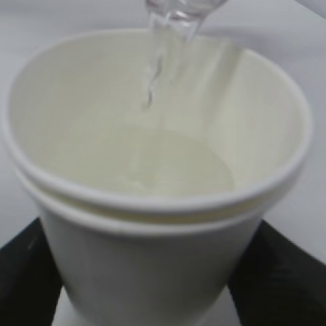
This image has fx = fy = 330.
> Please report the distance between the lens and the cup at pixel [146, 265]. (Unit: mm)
70 millimetres
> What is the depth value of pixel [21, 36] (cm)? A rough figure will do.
30 centimetres
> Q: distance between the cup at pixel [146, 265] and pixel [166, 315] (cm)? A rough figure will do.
3 centimetres
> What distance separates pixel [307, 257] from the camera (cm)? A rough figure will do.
9 centimetres
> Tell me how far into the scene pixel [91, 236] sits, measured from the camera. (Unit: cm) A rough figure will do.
7 centimetres
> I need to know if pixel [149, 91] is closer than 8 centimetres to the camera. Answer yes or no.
No
